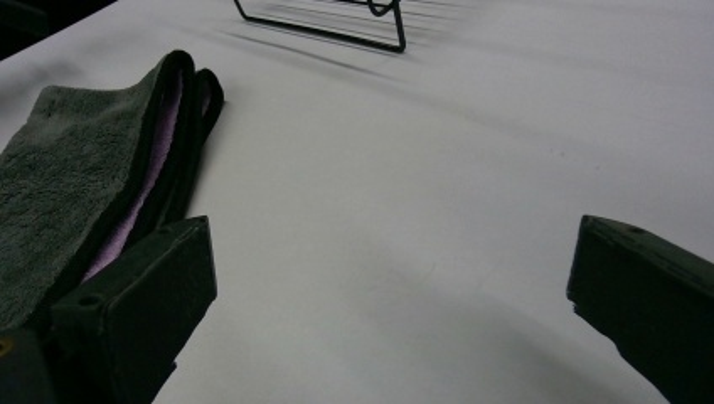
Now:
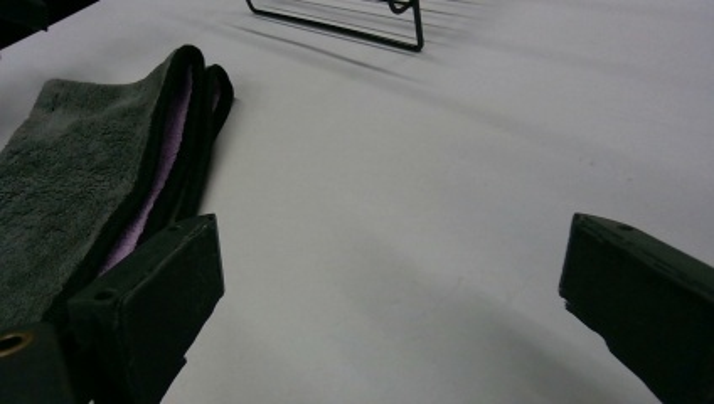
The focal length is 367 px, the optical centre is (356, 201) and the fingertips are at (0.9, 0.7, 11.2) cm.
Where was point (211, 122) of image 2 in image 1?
[201, 123]
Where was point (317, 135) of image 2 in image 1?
[303, 134]
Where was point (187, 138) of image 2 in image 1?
[177, 139]
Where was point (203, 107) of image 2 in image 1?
[193, 109]
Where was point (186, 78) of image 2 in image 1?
[176, 82]
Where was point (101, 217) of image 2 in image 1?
[93, 215]
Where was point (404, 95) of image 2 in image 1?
[387, 94]
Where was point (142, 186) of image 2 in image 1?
[133, 184]
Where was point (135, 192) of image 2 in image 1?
[126, 191]
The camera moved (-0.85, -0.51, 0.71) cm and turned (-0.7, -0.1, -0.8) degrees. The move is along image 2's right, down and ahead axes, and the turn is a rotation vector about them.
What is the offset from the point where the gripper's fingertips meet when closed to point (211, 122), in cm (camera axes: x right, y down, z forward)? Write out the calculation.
Same point in image 1: (201, 123)
Lens distortion: small, but there's too little parallax to triangulate reliably
Estimated depth: about 22.3 cm
Right of the camera = (x - centre x) * depth / focal length = (211 - 356) * 22.3 / 367 = -8.8 cm
Down from the camera = (y - centre y) * depth / focal length = (122 - 201) * 22.3 / 367 = -4.8 cm
From the fingertips = (right, down, depth) - fingertips = (-8.8, -4.8, 22.3) - (0.9, 0.7, 11.2) = (-9.7, -5.5, 11.1) cm
Between the fingers? no
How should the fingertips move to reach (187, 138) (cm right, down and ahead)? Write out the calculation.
Same point in image 1: (177, 139)
Lens distortion: small
Without the rotation = (177, 139) rotated by (0.7, 0.1, 0.8) degrees = (178, 132)
Parallax in x = 178 - 187 = -9 px, too small to triangulate
Estimated depth: about 20.9 cm
Right of the camera = (x - centre x) * depth / focal length = (187 - 356) * 20.9 / 367 = -9.6 cm
Down from the camera = (y - centre y) * depth / focal length = (138 - 201) * 20.9 / 367 = -3.6 cm
From the fingertips = (right, down, depth) - fingertips = (-9.6, -3.6, 20.9) - (0.9, 0.7, 11.2) = (-10.5, -4.3, 9.7) cm
Between the fingers? no
